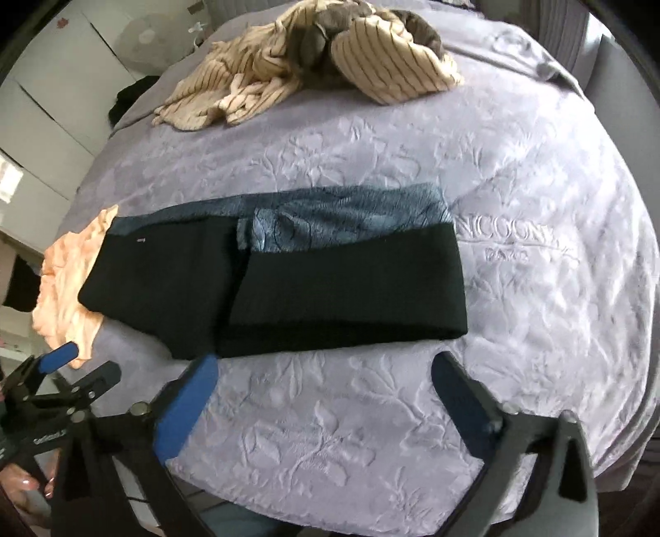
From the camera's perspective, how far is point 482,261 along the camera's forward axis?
0.232 m

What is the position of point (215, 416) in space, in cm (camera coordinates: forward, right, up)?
(24.0, -12.4, -15.5)

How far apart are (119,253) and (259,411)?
367 millimetres

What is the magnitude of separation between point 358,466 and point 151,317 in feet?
0.991

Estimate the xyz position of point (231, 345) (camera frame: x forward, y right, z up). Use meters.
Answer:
(0.253, -0.099, -0.069)

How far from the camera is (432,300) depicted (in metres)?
0.196

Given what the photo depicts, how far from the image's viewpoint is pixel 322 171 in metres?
0.303

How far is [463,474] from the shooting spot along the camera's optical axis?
0.160 m

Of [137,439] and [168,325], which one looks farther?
[168,325]

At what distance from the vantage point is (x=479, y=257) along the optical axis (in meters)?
0.235

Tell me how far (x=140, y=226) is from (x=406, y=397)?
454mm

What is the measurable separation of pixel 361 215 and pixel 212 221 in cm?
19.3

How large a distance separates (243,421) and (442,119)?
18.89 inches

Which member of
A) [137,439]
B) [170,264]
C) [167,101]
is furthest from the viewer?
[167,101]

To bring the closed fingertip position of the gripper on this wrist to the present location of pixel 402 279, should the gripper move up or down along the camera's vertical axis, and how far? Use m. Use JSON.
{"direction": "up", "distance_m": 0.038}

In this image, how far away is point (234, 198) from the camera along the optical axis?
12.12 inches

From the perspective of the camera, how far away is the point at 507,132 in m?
0.262

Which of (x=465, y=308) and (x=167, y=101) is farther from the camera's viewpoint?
(x=167, y=101)

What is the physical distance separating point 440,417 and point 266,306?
0.188 metres

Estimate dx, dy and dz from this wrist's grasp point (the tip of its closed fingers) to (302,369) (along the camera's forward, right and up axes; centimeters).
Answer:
(10.2, -2.2, -4.8)

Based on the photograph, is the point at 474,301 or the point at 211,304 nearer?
the point at 474,301

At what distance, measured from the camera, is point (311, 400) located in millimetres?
219

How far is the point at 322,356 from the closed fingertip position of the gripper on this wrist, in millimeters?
106

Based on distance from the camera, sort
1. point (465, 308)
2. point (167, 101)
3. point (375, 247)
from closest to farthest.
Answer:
point (465, 308)
point (375, 247)
point (167, 101)

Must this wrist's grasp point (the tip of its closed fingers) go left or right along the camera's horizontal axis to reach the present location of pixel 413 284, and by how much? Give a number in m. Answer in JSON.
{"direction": "right", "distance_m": 0.075}

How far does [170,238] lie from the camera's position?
0.317 m

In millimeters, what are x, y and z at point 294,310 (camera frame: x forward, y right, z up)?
(219, -26, -25)
